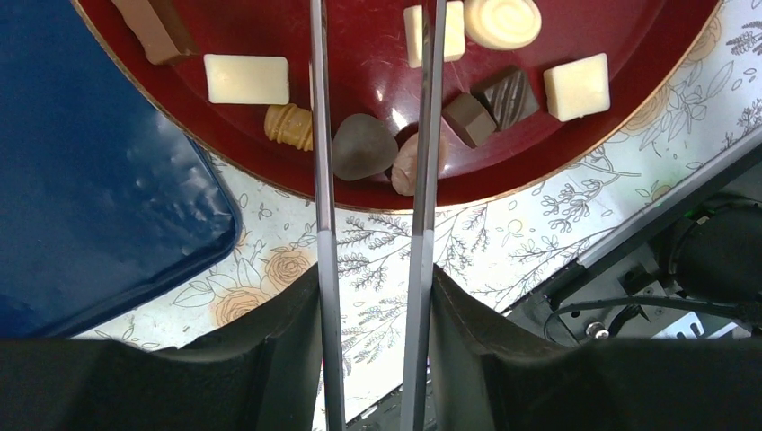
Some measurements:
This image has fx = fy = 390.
Question: Left or right: where is the red plate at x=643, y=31 relative to the jaws?
Answer: right

Question: Say whether the arm needs to shift left or right to align with the cream square at x=247, y=80.
Answer: left

Question: Along the approach direction, how far must the gripper still advance to reach the red plate? Write numbers in words.
Answer: twelve centimetres

Question: How far into the scene is the cream square at x=247, y=80, counting from the camera? Write numbers in words.
Answer: eighteen centimetres

